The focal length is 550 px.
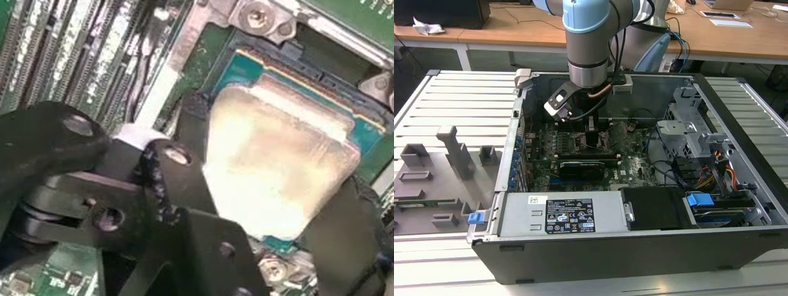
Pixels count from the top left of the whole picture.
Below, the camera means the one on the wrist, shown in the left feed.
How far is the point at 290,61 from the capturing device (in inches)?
5.58

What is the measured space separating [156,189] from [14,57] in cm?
6.9

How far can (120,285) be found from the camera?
0.341ft

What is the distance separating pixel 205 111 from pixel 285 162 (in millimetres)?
26

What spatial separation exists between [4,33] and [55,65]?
1.4 cm

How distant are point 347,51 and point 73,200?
3.19 inches

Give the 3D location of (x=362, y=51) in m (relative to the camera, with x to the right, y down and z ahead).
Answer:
(0.041, -0.024, 0.136)

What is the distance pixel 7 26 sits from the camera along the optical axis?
143mm

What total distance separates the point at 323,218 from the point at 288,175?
0.016m

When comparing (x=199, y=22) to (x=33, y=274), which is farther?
(x=33, y=274)

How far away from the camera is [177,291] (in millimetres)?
87

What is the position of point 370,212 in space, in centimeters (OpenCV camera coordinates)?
(4.4, 1.6, 13.5)

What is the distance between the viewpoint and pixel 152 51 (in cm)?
14.7

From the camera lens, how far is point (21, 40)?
147 millimetres

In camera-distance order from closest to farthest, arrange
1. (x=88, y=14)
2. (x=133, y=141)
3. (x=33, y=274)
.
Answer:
(x=133, y=141)
(x=88, y=14)
(x=33, y=274)

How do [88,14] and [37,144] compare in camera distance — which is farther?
[88,14]

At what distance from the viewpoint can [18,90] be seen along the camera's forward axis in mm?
155

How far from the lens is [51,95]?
15.5 cm

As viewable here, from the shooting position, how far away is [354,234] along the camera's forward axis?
0.434ft

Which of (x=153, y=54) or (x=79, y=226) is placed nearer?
(x=79, y=226)

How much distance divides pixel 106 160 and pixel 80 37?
1.91 inches

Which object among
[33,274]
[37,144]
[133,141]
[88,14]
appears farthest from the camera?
[33,274]

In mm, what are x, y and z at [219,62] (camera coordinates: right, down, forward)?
(6, -22, 145)
